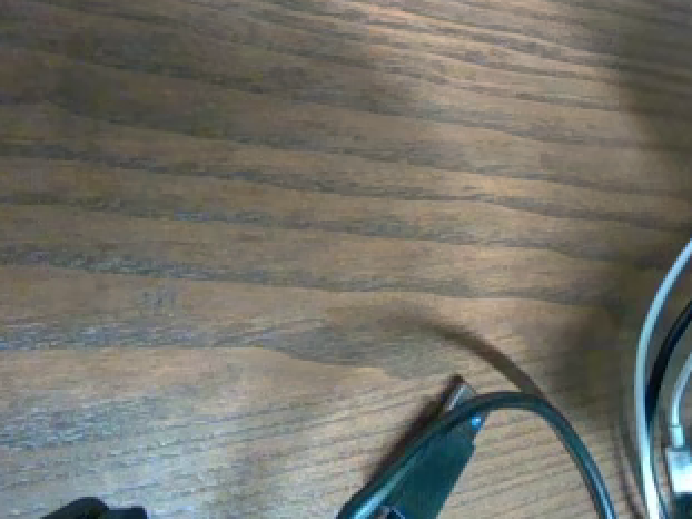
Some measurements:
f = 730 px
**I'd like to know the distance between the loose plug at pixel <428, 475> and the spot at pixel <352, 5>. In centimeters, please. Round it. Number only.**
12

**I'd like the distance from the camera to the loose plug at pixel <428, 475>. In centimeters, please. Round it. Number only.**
19

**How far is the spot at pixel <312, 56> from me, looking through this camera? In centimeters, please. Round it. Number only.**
19

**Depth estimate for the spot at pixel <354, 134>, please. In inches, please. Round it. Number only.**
8

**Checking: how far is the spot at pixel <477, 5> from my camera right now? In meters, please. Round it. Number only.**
0.21

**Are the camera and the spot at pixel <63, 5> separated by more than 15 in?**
No

